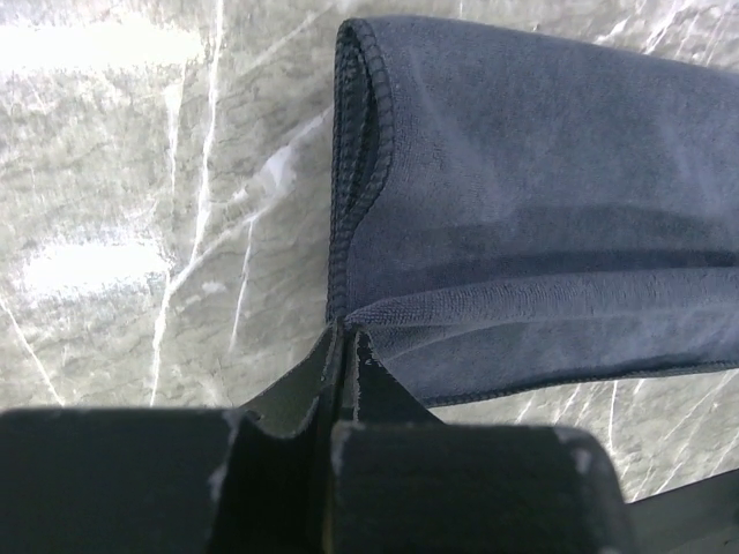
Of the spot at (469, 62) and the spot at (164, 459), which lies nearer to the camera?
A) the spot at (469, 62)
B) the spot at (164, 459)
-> B)
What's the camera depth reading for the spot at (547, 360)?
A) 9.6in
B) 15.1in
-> A)
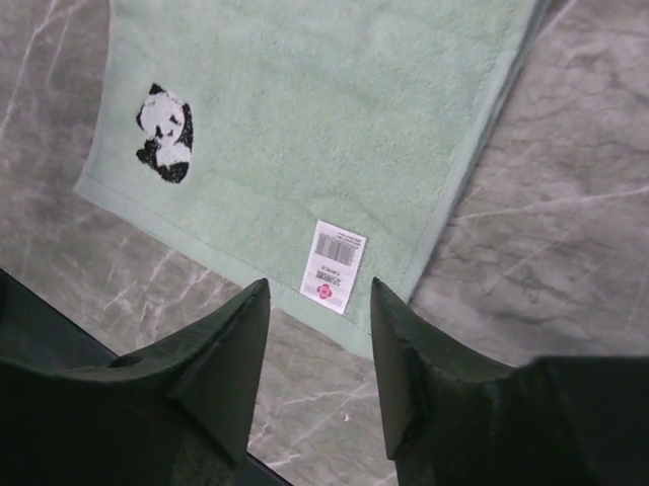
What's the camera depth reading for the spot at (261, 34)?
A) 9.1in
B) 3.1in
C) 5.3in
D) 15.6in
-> A)
